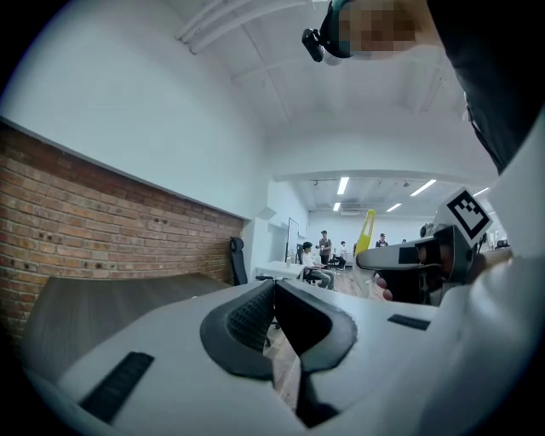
Of the surface at (342, 273) and the surface at (261, 251), the shallower in depth is the surface at (261, 251).
Of the surface at (245, 150) and the surface at (308, 128), the shallower in depth is the surface at (245, 150).
In this image, the depth of the surface at (297, 141) is roughly 1.89 m.
The surface at (301, 166) has a depth from the camera of 1.79 m.
The z-distance from the camera to the surface at (264, 185) is 1.84 m.
